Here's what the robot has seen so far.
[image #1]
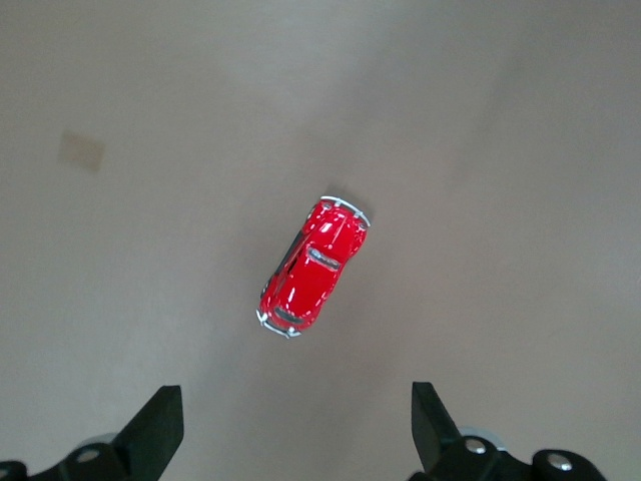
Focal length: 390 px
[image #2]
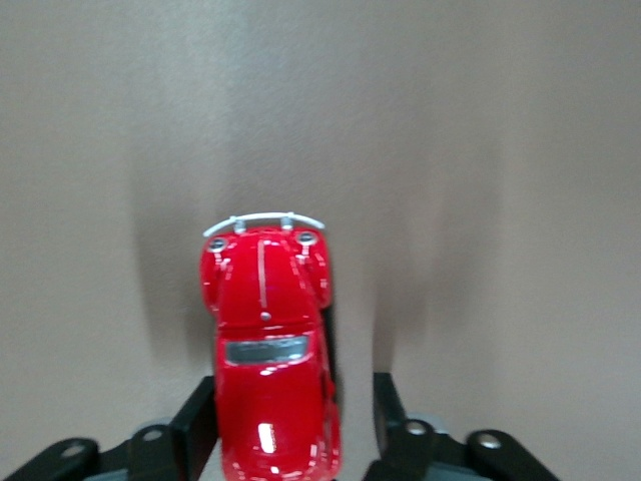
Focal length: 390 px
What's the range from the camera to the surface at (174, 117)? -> around 0.14 m
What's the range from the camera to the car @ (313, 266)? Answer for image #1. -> around 0.28 m
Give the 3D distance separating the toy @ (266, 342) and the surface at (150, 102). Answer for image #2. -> around 0.09 m
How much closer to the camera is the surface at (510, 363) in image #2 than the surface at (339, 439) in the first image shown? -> 0.19 m
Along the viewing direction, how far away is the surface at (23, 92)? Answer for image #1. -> around 0.27 m
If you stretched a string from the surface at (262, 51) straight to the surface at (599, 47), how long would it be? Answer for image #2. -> around 0.13 m
